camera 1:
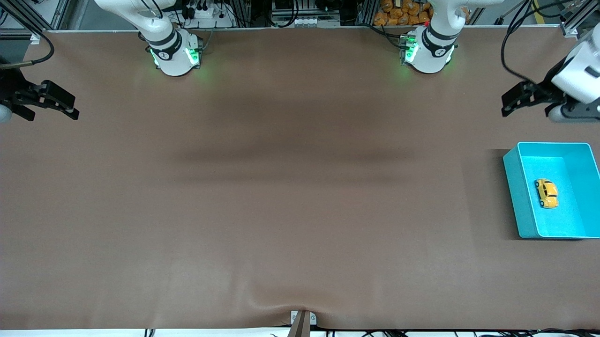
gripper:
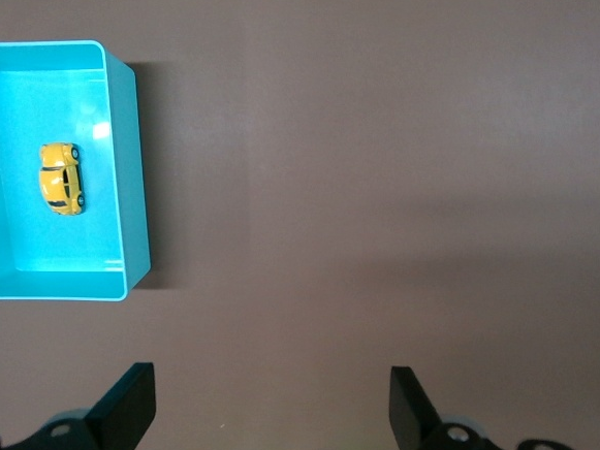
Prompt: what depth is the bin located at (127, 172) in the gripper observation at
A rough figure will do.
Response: 21 in

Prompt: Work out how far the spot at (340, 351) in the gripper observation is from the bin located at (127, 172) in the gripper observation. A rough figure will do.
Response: 16 in

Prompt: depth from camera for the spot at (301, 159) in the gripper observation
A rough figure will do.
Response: 23 in

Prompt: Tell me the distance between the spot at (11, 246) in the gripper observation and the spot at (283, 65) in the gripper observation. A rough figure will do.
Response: 20 in

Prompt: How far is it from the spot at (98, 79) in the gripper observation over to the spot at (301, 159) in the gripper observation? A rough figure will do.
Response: 12 in

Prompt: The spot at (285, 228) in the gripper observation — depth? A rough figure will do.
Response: 23 in

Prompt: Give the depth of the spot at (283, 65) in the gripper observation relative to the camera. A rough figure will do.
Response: 22 in

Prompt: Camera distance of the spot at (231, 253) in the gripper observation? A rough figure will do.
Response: 24 in

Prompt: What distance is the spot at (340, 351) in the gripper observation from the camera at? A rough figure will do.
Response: 25 in

